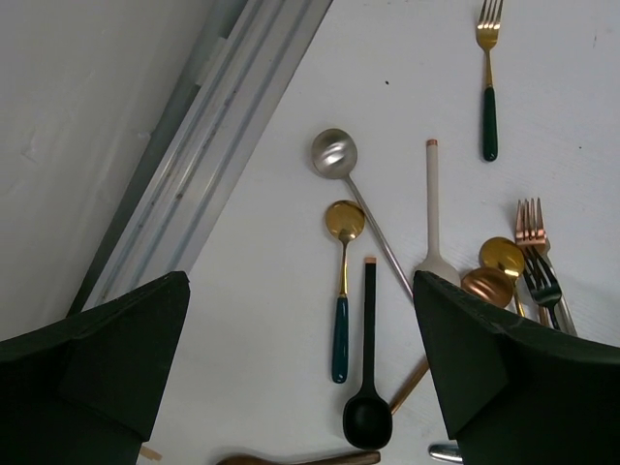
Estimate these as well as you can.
<question>Estimate the camera's range to the point at (x=458, y=392). Give it in mm.</question>
<answer>102 mm</answer>
<question>please estimate depth for the point at (x=143, y=171)
Give it in mm.</question>
<answer>462 mm</answer>
<question>Can you tell how far the point at (x=139, y=309) is from the camera? Give it in mm.</question>
<answer>108 mm</answer>
<question>how far away is the point at (x=427, y=267) from the camera in this shot
Give it in mm.</question>
<answer>380 mm</answer>
<question>From this vantage point, how far off is the point at (x=198, y=361)? Give it in mm.</question>
<answer>377 mm</answer>
<question>From the camera, how far is the point at (x=166, y=28)? Give it in mm.</question>
<answer>405 mm</answer>
